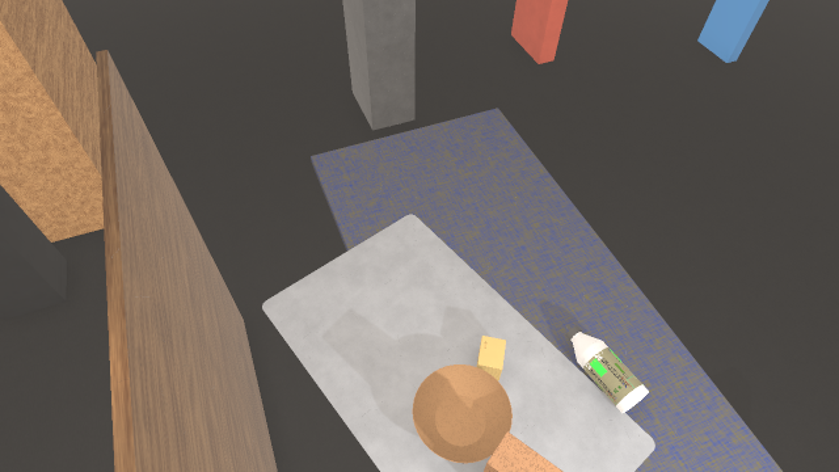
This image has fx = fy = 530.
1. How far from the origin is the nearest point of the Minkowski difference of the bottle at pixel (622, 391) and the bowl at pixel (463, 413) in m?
0.165 m
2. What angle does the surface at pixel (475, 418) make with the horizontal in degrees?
0°
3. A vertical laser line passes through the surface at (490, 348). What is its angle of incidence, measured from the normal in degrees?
2°
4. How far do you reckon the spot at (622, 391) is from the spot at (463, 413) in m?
0.284 m
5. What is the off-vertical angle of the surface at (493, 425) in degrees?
50°
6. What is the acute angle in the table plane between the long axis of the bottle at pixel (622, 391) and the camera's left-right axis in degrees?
58°
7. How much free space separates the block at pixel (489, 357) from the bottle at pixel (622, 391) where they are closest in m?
0.124 m
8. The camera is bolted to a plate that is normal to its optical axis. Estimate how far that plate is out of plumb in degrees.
51°
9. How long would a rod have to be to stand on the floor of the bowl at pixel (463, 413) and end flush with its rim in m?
0.046 m
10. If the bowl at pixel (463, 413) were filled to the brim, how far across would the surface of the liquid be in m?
0.171 m
